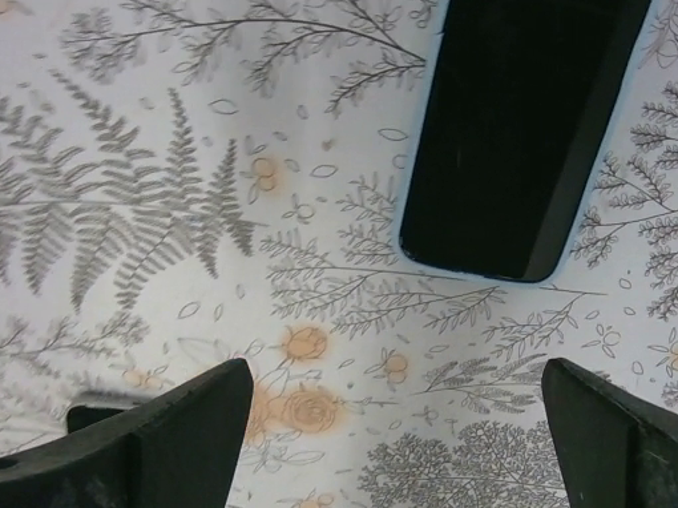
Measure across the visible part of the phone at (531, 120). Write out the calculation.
Real size: about 7.1 cm
Opposite edges: (428, 98), (601, 136)
Size in the image = sqrt((601 - 428)^2 + (136 - 98)^2) = 177 px
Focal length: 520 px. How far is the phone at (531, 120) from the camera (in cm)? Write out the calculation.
Distance from the camera = focal length * real size / size in the image = 520 * 7.1 / 177 = 20.9 cm
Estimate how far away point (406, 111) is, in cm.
20.5
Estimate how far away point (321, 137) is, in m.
0.208
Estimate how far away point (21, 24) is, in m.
0.187
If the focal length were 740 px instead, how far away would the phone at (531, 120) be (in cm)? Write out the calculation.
Distance from the camera = focal length * real size / size in the image = 740 * 7.1 / 177 = 29.7 cm
